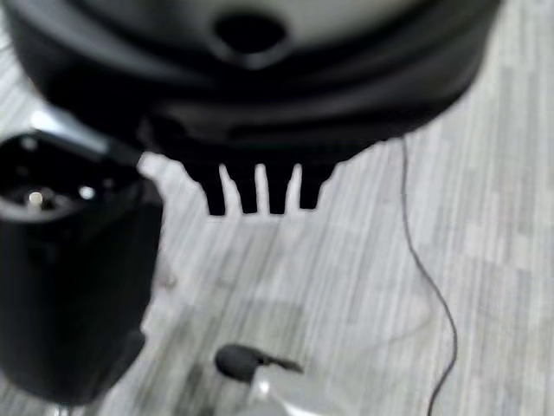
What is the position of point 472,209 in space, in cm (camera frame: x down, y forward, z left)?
(-1.9, 63.9, -47.9)

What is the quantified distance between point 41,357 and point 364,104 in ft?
0.32

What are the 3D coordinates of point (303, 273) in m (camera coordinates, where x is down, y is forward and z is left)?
(0.137, 0.634, -0.067)

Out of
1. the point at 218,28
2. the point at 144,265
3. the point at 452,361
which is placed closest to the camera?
the point at 218,28

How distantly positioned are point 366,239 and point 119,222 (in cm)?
63.8

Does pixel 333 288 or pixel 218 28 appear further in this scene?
pixel 333 288

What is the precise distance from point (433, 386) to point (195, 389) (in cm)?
49.4

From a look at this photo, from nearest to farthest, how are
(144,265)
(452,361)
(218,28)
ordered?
(218,28), (144,265), (452,361)

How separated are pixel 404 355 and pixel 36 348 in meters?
0.66

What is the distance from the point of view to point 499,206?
63.2 centimetres

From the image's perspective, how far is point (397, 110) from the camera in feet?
0.18

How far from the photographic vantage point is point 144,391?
1.802 ft

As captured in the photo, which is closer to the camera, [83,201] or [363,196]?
[83,201]

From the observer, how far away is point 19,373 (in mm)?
68

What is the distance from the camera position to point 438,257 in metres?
0.61

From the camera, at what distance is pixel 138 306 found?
0.272ft

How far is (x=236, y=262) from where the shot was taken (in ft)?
2.14

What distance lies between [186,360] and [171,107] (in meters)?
0.63

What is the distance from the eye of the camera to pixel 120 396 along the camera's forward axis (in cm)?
53.9

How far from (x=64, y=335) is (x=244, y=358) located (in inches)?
21.87

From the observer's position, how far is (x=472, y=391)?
0.53m

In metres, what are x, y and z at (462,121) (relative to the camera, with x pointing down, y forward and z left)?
(-0.256, 0.705, -0.503)
